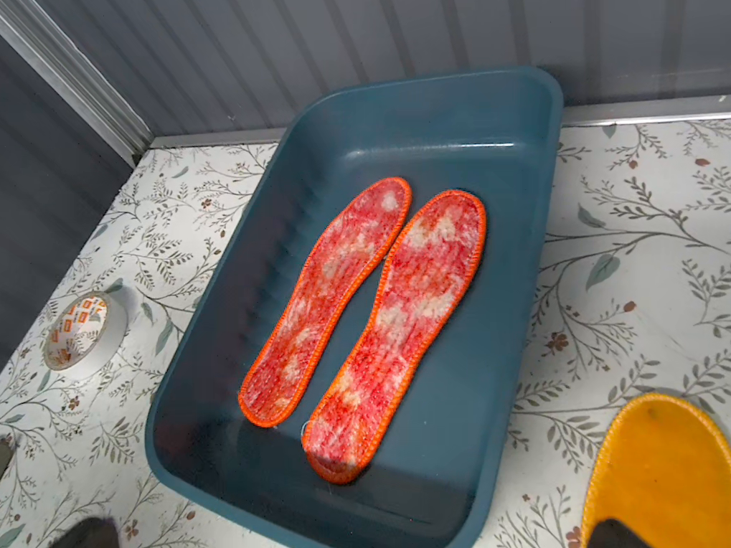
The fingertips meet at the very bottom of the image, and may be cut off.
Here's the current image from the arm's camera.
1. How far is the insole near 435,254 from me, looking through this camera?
392 mm.
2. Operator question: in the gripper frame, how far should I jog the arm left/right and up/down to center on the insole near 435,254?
63 mm to the right, 75 mm down.
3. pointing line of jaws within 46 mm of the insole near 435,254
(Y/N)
N.
